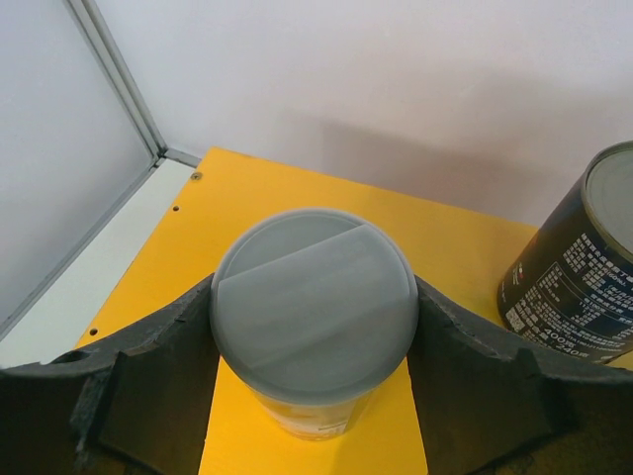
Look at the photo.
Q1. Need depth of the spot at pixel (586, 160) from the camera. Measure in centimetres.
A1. 44.7 centimetres.

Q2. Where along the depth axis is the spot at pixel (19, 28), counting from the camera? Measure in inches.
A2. 21.2 inches.

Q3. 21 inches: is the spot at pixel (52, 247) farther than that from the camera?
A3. Yep.

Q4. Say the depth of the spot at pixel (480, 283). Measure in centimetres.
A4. 25.5 centimetres.

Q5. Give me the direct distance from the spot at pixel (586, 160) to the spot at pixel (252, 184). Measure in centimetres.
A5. 39.3 centimetres.

